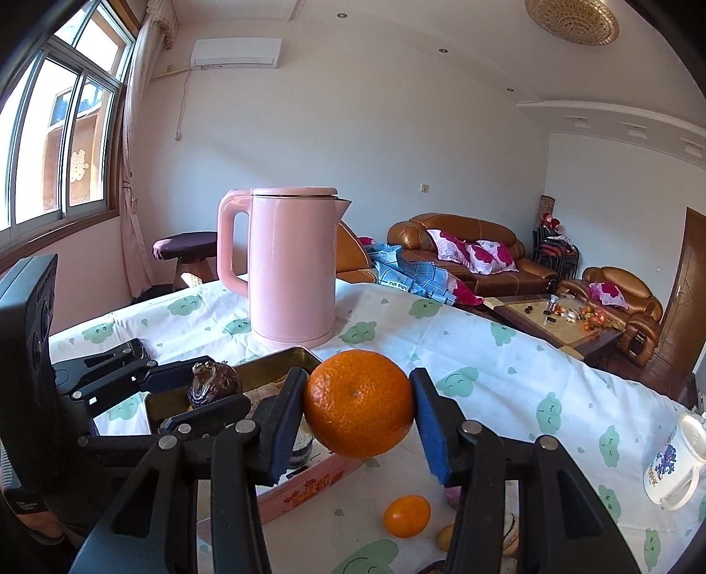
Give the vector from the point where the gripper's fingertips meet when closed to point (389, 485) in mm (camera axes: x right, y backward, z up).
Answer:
(29, -75, -127)

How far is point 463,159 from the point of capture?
108.32 inches

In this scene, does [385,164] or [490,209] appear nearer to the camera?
[385,164]

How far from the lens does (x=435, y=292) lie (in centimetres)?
147.5

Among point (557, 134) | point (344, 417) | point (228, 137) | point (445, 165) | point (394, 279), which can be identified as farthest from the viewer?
point (557, 134)

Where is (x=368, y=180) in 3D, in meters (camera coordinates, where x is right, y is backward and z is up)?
(0.121, -2.481, 1.221)

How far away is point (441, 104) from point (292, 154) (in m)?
1.81

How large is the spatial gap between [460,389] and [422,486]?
0.16m

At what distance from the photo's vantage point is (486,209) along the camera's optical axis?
10.288 ft

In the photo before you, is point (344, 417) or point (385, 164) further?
point (385, 164)

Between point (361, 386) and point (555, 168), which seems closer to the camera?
point (361, 386)

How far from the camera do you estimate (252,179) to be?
2.08m

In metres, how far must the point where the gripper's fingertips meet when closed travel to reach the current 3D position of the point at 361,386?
0.03

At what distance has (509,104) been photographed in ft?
8.60

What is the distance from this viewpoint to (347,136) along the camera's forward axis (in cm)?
222.4

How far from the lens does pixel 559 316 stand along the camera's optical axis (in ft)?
4.83

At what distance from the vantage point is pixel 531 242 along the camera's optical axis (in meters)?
3.68

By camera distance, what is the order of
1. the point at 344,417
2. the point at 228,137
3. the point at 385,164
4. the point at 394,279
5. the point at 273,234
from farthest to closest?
the point at 385,164 → the point at 228,137 → the point at 394,279 → the point at 273,234 → the point at 344,417

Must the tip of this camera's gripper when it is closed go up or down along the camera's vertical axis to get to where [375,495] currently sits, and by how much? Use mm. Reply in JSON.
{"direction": "down", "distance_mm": 130}

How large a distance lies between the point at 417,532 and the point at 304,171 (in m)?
2.55

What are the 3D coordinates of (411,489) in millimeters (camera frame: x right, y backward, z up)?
(50, -200, -167)

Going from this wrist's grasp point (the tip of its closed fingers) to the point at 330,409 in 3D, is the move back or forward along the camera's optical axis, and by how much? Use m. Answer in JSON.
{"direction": "back", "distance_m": 0.036}

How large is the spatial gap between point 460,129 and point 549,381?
10.847 feet

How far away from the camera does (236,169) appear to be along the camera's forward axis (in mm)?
1989

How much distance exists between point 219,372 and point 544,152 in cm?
511.4

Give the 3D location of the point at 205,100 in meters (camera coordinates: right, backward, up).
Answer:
(-1.318, -1.585, 1.774)

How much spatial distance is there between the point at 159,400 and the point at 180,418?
5.88 inches
